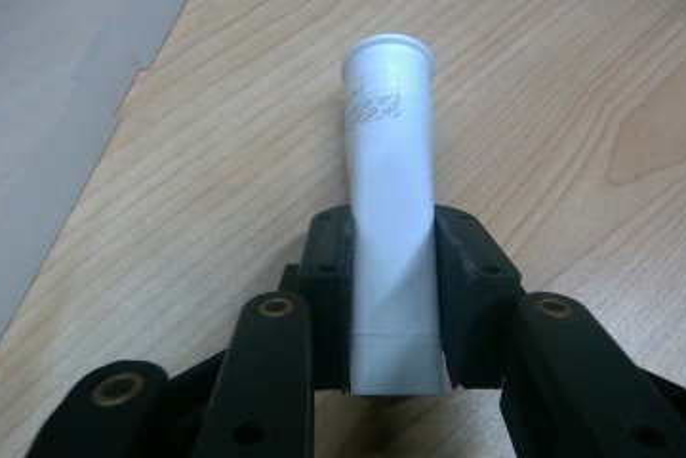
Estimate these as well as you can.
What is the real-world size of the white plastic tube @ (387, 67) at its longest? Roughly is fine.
around 3 inches
